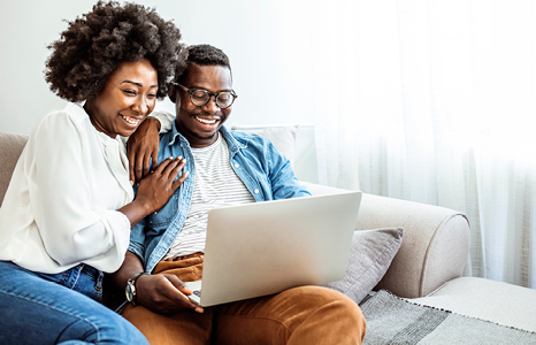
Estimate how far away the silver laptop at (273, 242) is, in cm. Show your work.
Endpoints: (184, 283), (348, 256)
Physical size ≈ 32.8 cm
Size in the image = √((348 − 184)² + (283 − 256)²) = 166 px
Focal length ≈ 470 px
Depth = focal length × physical size ÷ size in the image = 470 × 32.8 ÷ 166 = 92.9 cm
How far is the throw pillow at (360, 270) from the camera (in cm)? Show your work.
Endpoints: (399, 227), (356, 304)
Physical size ≈ 25.3 cm
Size in the image = √((399 − 356)² + (304 − 227)²) = 88 px
Depth = focal length × physical size ÷ size in the image = 470 × 25.3 ÷ 88 = 135.1 cm
